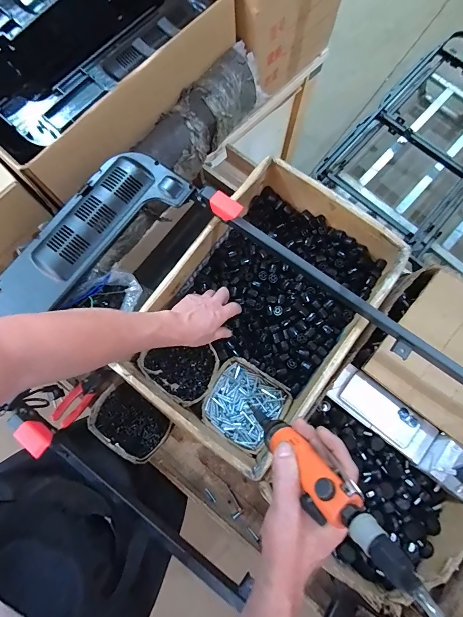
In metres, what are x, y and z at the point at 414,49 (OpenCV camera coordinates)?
(1.035, -1.467, 1.808)

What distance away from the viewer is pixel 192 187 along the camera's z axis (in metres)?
0.58

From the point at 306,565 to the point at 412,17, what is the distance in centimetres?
263.5

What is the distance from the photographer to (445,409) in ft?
2.00

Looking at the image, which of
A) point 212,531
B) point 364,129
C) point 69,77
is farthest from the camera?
point 364,129

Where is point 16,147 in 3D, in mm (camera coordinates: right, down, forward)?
(-433, -323, 641)

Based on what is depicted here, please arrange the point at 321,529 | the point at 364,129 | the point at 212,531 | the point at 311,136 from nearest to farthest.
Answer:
the point at 321,529 < the point at 212,531 < the point at 364,129 < the point at 311,136

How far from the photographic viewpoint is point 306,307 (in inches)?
27.24

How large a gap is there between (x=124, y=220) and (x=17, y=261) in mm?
197

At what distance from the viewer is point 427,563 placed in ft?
1.87

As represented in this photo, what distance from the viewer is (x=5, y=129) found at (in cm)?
64.0

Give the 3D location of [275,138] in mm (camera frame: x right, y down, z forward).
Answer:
(157, -599, 1126)

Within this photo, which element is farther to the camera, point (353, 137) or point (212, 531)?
point (353, 137)

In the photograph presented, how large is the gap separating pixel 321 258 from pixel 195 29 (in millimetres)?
513

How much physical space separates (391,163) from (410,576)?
180.1 centimetres

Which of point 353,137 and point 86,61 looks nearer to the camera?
point 86,61

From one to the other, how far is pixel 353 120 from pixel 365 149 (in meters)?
0.17

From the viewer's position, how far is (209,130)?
2.263 feet

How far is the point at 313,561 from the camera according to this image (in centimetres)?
31.0

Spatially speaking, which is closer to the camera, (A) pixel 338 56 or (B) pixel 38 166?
(B) pixel 38 166

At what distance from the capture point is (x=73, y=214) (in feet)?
1.84

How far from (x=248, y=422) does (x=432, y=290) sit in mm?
457

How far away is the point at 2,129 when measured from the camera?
64.2cm
